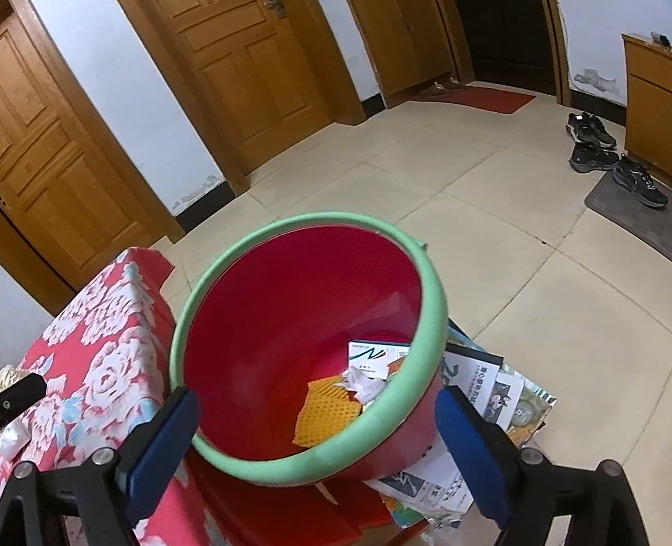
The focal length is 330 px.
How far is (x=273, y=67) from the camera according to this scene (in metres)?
1.694

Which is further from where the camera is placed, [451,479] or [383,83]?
[383,83]

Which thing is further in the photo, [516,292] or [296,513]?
[516,292]

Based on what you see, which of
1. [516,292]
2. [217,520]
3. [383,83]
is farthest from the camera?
[383,83]

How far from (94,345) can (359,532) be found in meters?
0.350

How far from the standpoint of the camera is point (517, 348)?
66.3 cm

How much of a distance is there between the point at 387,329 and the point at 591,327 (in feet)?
1.973

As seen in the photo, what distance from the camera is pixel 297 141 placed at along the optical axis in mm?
2033

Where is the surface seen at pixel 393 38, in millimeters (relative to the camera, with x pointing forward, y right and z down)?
(1714, 404, -1564)

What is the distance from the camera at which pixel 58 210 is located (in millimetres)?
1360

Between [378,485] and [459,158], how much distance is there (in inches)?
51.96

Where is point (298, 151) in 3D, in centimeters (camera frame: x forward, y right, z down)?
(192.6, -22.6, -76.8)

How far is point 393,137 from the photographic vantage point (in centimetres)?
164.0

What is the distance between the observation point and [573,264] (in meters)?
0.748

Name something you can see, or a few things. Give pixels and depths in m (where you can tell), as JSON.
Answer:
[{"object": "red stool", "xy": [294, 520], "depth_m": 0.219}, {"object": "basin", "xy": [283, 315], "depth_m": 0.383}, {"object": "orange mesh wrapper", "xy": [328, 410]}, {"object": "tiled floor", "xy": [499, 231], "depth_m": 0.932}, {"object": "white card box", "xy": [375, 357], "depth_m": 0.428}]

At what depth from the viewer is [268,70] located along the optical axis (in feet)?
5.563

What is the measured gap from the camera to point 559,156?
1104mm

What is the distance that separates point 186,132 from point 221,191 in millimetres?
398
